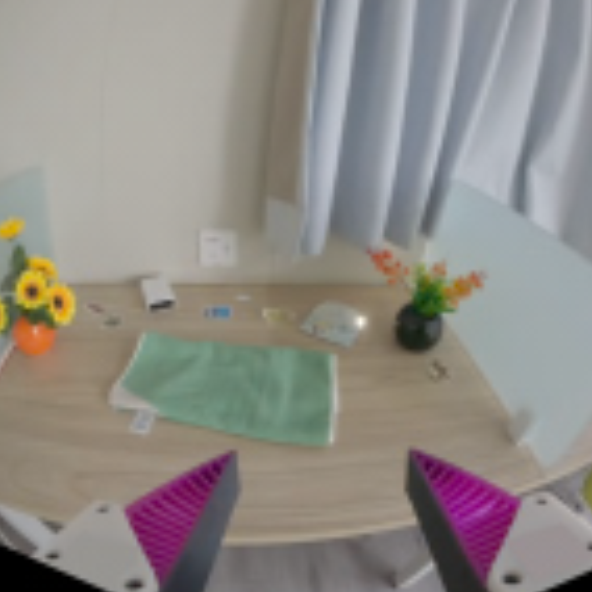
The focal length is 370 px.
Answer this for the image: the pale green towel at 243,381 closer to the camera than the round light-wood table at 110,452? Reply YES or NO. NO
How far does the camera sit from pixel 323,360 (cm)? Maybe 63.5 centimetres.
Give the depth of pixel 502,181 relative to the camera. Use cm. It's roughly 88.2 centimetres from the lens.
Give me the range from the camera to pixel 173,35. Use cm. Somewhere near 57.0 centimetres.
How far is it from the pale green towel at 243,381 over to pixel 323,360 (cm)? I get 14.6 centimetres.
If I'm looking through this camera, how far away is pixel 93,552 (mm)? It's 66 millimetres away.
